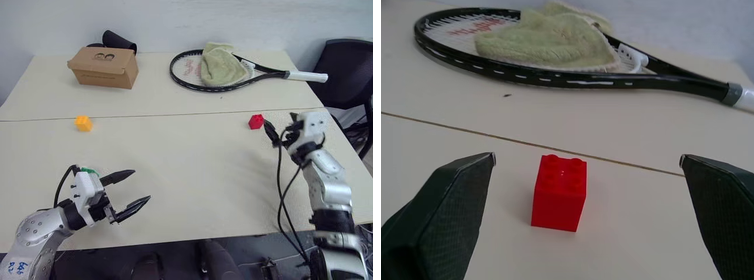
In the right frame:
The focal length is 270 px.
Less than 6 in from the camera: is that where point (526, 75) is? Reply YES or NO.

NO

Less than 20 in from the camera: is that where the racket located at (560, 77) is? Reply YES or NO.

YES

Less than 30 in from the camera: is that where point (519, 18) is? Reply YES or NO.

YES

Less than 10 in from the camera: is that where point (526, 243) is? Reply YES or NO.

YES

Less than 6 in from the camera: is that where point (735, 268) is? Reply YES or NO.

YES

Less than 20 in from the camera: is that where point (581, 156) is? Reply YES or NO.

YES

